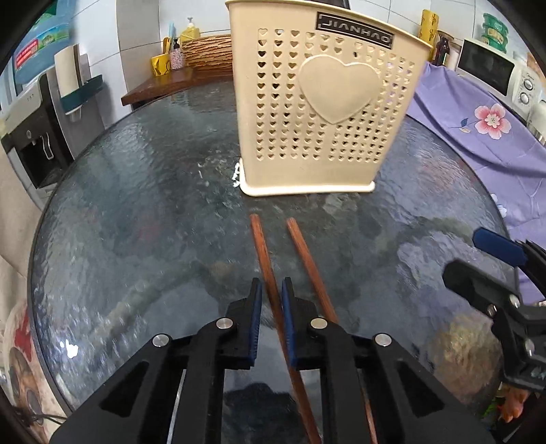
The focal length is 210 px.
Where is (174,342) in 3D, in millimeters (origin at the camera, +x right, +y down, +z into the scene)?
(-38, 43, 66)

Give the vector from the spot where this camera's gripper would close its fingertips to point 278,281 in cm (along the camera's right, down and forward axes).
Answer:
(0.4, 0.0, 0.5)

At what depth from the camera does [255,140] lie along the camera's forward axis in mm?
138

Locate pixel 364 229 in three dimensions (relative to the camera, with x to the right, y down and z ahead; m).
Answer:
(0.077, 0.000, 0.166)

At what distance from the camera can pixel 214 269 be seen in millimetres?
139

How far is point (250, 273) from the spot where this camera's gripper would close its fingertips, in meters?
0.017

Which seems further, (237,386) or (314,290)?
(314,290)

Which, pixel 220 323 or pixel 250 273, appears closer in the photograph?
pixel 220 323

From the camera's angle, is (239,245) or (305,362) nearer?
(305,362)

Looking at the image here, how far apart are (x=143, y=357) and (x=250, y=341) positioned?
0.041 m

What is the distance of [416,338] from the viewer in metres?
0.109

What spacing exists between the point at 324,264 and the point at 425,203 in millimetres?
158

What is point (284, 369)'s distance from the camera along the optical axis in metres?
0.101

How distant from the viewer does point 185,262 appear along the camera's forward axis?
140 millimetres

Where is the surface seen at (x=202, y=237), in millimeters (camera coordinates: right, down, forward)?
(-53, 6, 154)

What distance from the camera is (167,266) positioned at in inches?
5.41

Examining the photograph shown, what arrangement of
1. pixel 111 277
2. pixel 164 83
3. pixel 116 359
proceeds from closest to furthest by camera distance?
1. pixel 116 359
2. pixel 111 277
3. pixel 164 83

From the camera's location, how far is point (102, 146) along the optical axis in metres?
0.253

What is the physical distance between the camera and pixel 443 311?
119 millimetres

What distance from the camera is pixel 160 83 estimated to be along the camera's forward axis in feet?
1.694

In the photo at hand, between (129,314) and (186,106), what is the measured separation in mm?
377

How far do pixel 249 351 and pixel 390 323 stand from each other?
0.106 meters

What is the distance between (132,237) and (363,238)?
0.194 m

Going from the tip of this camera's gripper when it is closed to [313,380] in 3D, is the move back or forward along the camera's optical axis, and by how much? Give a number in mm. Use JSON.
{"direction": "back", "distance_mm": 34}

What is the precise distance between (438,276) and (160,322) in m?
0.221

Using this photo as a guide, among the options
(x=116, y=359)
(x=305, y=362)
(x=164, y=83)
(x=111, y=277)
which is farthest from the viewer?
(x=164, y=83)

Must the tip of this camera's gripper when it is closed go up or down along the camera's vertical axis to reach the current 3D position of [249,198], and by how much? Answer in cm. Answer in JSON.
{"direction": "up", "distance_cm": 6.1}
